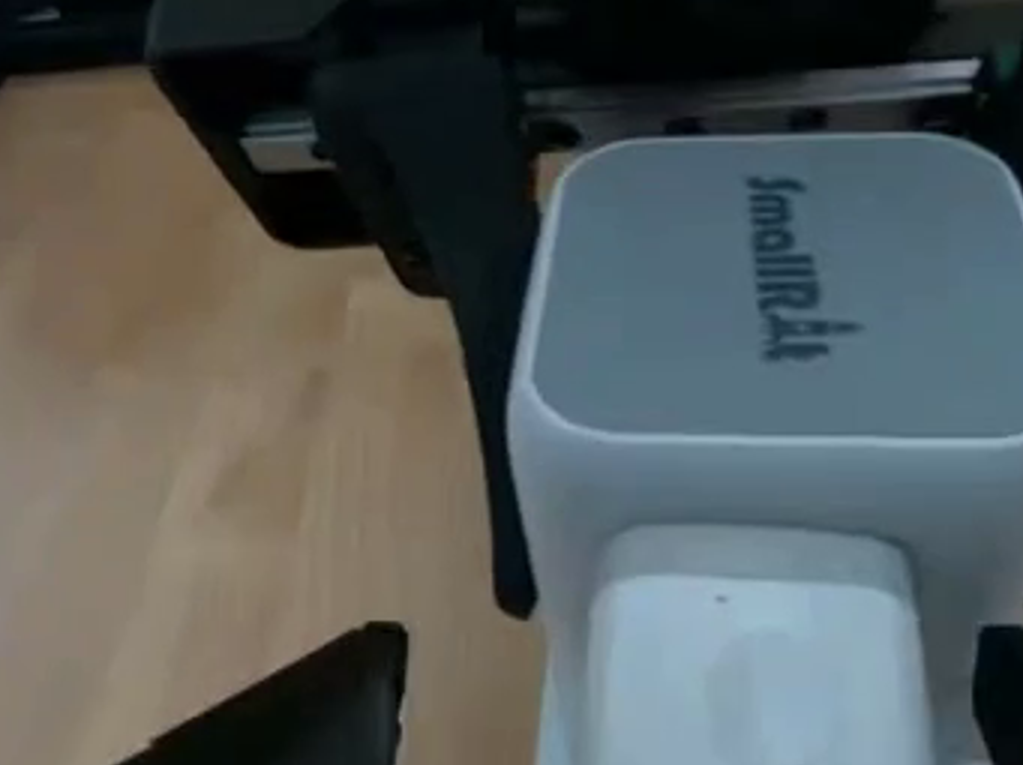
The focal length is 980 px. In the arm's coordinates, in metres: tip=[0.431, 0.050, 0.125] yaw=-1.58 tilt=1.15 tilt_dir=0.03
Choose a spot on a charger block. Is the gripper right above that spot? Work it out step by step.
Charger block: at (745, 712)
Going straight down, the gripper lands at: (684, 668)
Offset right in the picture: about 0.005 m
Offset up in the picture: about -0.015 m
Picture right, in the arm's axes = (cos(yaw), sin(yaw)) = (cos(-1.58), sin(-1.58)) = (-0.009, -1.000)
Picture up, in the arm's axes = (-sin(yaw), cos(yaw)) = (1.000, -0.009)
Move = offset right * picture right + offset up * picture up = 0.005 * (-0.009, -1.000) + (-0.015) * (1.000, -0.009) = (-0.015, -0.005) m
Target = tip + move = (0.431, 0.050) + (-0.015, -0.005) = (0.416, 0.045) m
Distance to move = sqrt((-0.015)^2 + (-0.005)^2) = 0.016 m
Lined up (within 0.02 m)? 0.016 < 0.02, so yes
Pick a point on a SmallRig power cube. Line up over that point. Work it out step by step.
SmallRig power cube: at (784, 250)
Going straight down, the gripper lands at: (684, 668)
Offset right in the picture: about 0.015 m
Offset up in the picture: about 0.036 m
Picture right, in the arm's axes = (cos(yaw), sin(yaw)) = (cos(-1.58), sin(-1.58)) = (-0.009, -1.000)
Picture up, in the arm's axes = (-sin(yaw), cos(yaw)) = (1.000, -0.009)
Move = offset right * picture right + offset up * picture up = 0.015 * (-0.009, -1.000) + 0.036 * (1.000, -0.009) = (0.036, -0.015) m
Target = tip + move = (0.431, 0.050) + (0.036, -0.015) = (0.467, 0.035) m
Distance to move = sqrt(0.036^2 + (-0.015)^2) = 0.039 m
Lined up before moving (within 0.02 m)? 0.039 >= 0.02, so no
